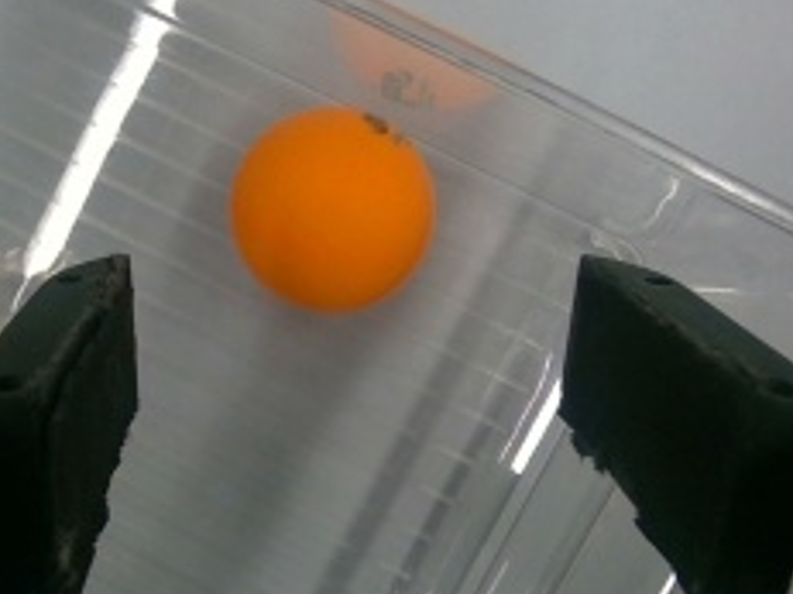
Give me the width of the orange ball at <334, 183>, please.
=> 38 mm
